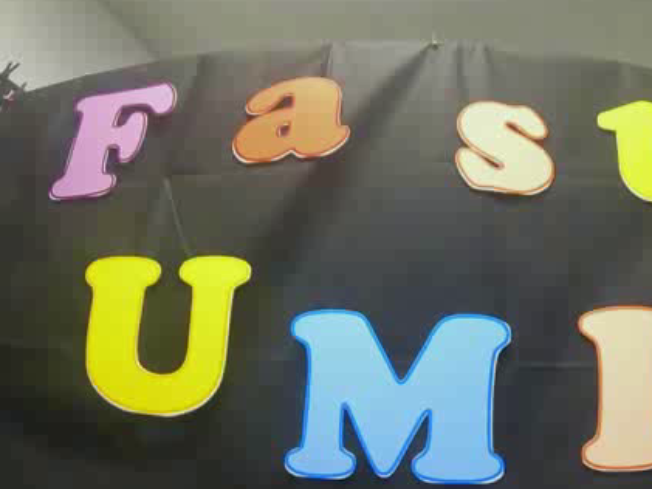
**depth of point (648,141)
Measure in centimetres.**
The distance between the lens and point (648,141) is 85.0 cm.

**Report the depth value at point (169,158). Measure in centimetres.**
Along the camera's viewing axis, point (169,158) is 102.4 cm out.

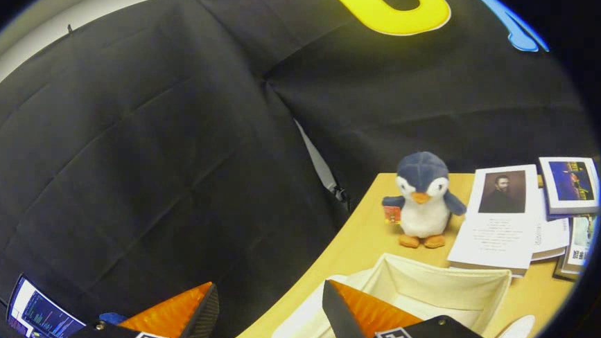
**depth of point (198,54)
Measure in centimetres.**
The distance between the lens and point (198,54) is 75.3 cm.

**Report the depth value at point (438,194). Measure in centimetres.**
Along the camera's viewing axis, point (438,194) is 35.1 cm out.

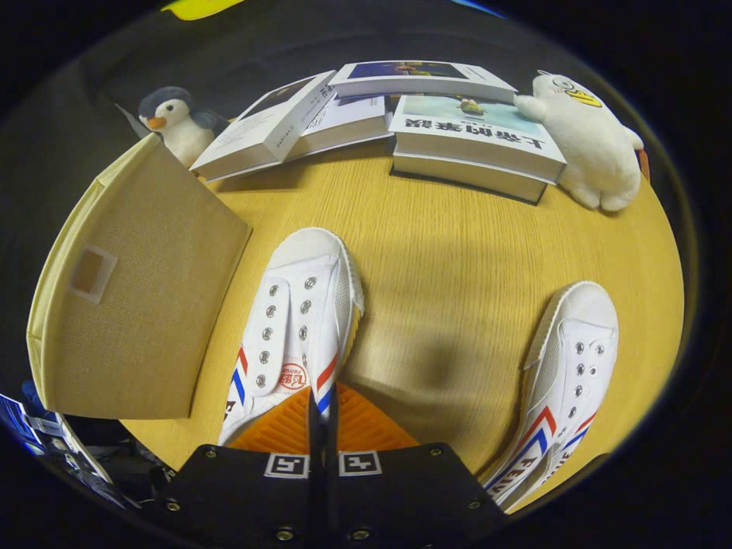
**depth of the penguin plush at (177,119)
Measure in centimetres.**
The distance between the lens and the penguin plush at (177,119) is 24.1 cm.

**Report the depth value at the beige fabric storage box at (138,297). Measure in centimetres.**
Along the camera's viewing axis, the beige fabric storage box at (138,297) is 13.2 cm out.

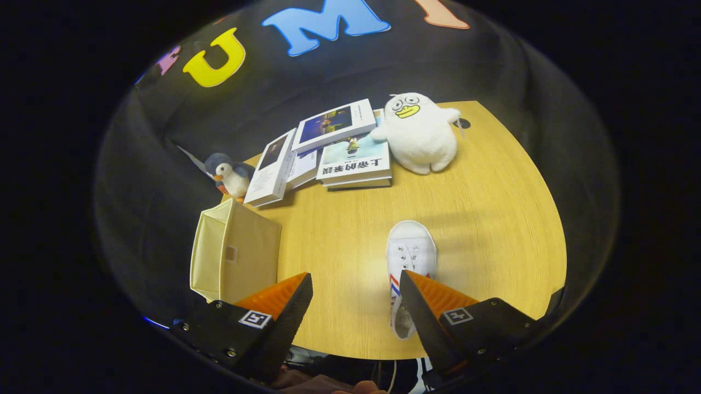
**depth of the small penguin toy at (230,173)
Measure in centimetres.**
The distance between the lens and the small penguin toy at (230,173) is 48.0 cm.

**Report the depth value at the table at (482,219). Measure in centimetres.**
Along the camera's viewing axis, the table at (482,219) is 28.1 cm out.

